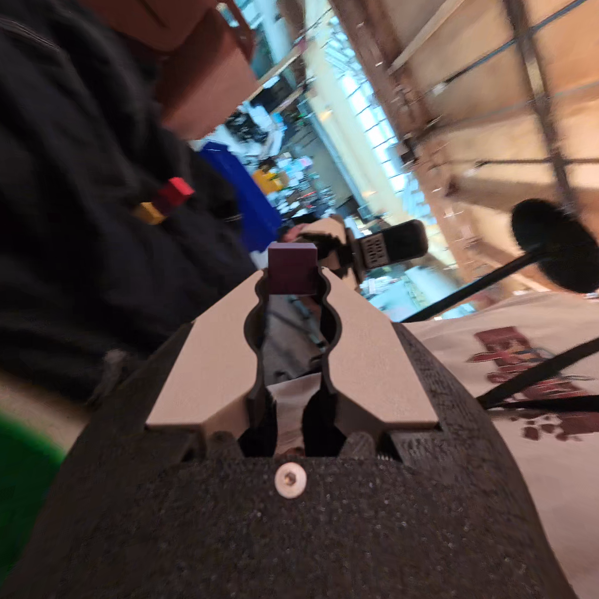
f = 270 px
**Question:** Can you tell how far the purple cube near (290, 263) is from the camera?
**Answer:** 13.9 cm

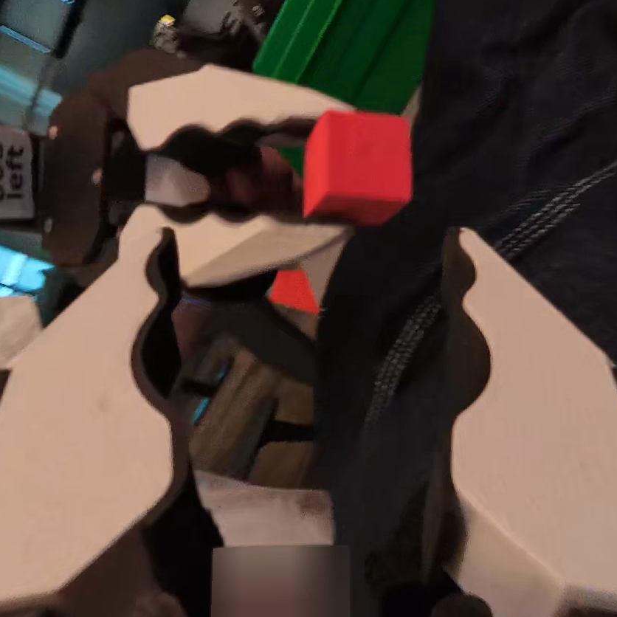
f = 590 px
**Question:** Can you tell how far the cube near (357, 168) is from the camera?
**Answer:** 16.3 cm

